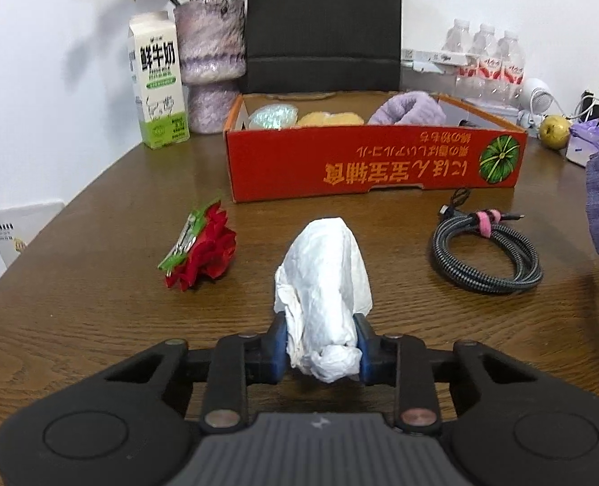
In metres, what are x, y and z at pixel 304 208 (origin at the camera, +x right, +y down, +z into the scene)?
(0.005, -0.031, 0.307)

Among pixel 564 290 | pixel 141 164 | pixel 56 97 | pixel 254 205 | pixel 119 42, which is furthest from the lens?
pixel 56 97

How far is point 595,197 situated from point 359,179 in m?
0.22

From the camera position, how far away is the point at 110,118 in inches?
25.17

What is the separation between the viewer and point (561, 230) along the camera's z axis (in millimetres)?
261

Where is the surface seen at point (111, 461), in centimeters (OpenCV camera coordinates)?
(-3.3, 3.8, 4.2)

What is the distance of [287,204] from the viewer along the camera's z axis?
0.32m

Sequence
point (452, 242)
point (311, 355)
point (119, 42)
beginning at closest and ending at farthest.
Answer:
point (311, 355) → point (452, 242) → point (119, 42)

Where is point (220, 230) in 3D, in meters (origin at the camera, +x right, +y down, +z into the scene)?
(-0.050, -0.008, 0.209)

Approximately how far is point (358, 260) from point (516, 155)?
29.4 centimetres

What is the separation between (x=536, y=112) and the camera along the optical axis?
562mm

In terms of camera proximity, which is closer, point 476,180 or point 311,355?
point 311,355

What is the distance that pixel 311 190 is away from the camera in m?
0.32

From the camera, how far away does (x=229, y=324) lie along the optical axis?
19.2 cm

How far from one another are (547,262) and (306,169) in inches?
9.09

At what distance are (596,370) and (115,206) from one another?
451 mm

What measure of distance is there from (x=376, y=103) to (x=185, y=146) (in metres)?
0.31

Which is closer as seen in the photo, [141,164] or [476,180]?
[476,180]

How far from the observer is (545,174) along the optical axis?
15.21 inches

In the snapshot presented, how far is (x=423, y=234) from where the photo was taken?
0.864 ft

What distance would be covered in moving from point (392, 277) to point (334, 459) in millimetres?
182

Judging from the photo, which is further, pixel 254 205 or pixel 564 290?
pixel 254 205

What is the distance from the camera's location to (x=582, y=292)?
18.7 centimetres
